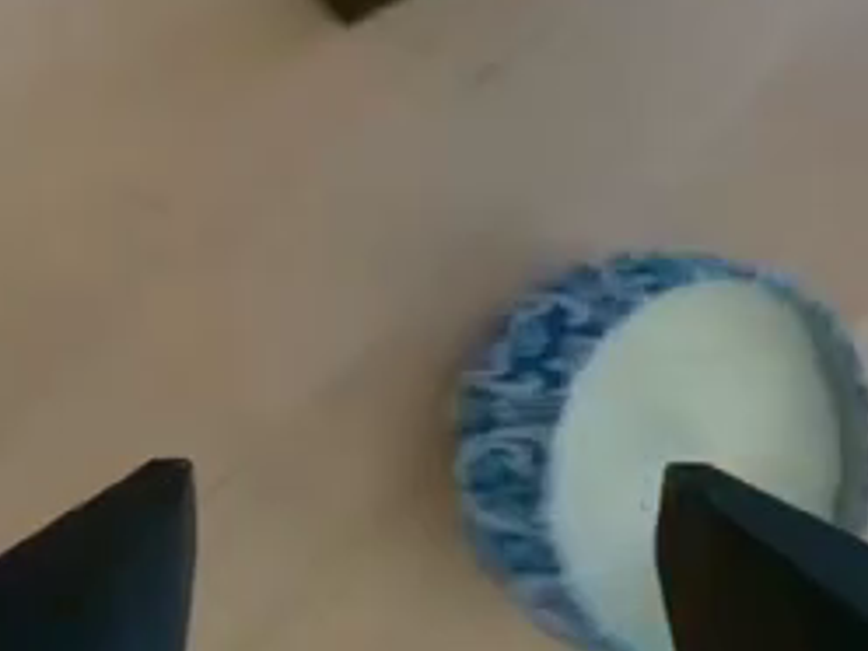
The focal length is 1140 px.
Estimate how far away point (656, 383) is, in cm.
16.1
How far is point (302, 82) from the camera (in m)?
0.173
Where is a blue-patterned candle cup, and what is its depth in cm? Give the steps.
Pixel: (575, 421)
Opposite edges: (484, 565), (832, 312)
Size in the image = √((832 - 484)² + (565 - 312)²) = 430 px
Physical size ≈ 6.3 cm
Depth = focal length × physical size / size in the image = 1140 × 6.3 / 430 = 16.7 cm
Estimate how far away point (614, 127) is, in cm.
19.0
